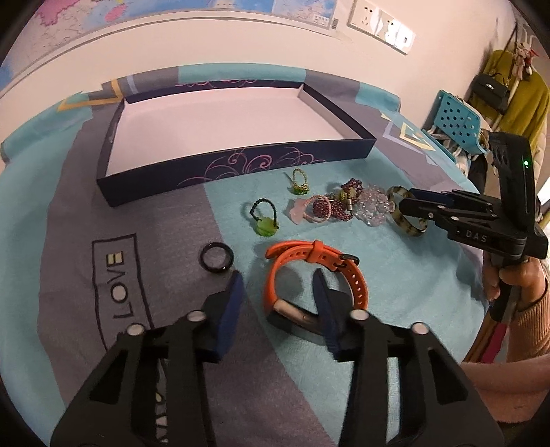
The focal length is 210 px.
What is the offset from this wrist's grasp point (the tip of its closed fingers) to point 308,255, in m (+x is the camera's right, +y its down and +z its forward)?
(0.022, -0.012, 0.010)

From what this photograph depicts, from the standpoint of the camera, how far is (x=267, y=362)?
0.10 metres

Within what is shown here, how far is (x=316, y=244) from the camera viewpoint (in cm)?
13.5

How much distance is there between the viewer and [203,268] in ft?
0.42

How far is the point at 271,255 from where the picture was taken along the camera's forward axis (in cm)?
13.6

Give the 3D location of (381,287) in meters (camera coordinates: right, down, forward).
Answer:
(0.082, 0.051, 0.144)

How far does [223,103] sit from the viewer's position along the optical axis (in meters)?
0.26

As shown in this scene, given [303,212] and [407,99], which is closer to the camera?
[303,212]

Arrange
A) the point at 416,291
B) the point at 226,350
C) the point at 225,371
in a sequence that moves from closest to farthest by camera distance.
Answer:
the point at 226,350, the point at 225,371, the point at 416,291

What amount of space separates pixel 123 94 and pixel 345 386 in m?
0.46

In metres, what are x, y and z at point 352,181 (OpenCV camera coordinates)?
(0.071, -0.038, 0.186)

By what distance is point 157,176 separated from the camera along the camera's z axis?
0.14 meters

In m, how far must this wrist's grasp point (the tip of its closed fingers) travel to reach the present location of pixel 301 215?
0.06

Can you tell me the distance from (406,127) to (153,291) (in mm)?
555

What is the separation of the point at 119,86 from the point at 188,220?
30.4cm

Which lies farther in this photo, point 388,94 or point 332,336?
point 388,94

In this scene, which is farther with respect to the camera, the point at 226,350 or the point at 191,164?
the point at 191,164

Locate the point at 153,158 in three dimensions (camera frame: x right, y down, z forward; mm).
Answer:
(-120, -62, 175)

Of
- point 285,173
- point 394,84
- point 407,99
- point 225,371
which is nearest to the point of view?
point 225,371

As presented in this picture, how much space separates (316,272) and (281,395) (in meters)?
0.08

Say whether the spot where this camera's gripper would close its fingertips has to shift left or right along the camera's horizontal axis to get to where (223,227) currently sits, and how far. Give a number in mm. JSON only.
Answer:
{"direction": "left", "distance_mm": 38}

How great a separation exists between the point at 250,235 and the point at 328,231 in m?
0.06

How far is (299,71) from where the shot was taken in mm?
355

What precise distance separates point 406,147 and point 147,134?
408 millimetres

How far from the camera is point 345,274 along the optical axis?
138mm

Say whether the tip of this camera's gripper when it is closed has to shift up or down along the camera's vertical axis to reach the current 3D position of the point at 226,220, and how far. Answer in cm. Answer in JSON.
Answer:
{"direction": "up", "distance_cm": 3.5}

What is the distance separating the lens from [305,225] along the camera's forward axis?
166mm
